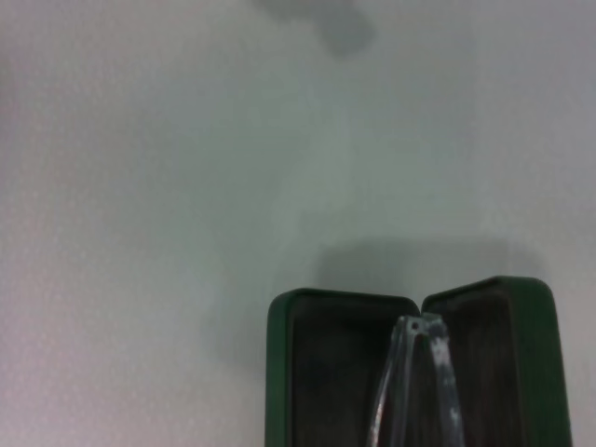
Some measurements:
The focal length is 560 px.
- Give me the depth of the spot at pixel (163, 340). Measure in m. Format: JSON
- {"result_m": 0.235}
- depth of the spot at pixel (98, 358)
Measure in m. Format: JSON
- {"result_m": 0.227}
- From this vantage point, how far off is the spot at pixel (145, 258)? Measure in m. Format: JSON
- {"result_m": 0.242}
